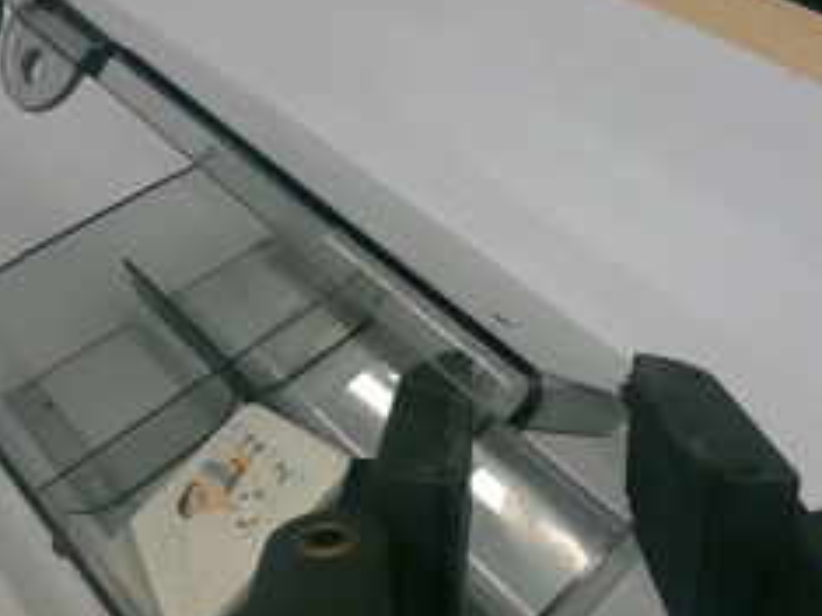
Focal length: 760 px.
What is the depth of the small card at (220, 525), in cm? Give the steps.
Real size ≈ 5.1 cm
Endpoints: (156, 590), (309, 437)
Apparent size = √((309 − 156)² + (590 − 437)²) = 216 px
Distance = focal length × real size / apparent size = 760 × 5.1 / 216 = 17.9 cm
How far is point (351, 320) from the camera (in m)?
0.27
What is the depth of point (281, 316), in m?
0.27
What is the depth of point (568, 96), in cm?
34.7
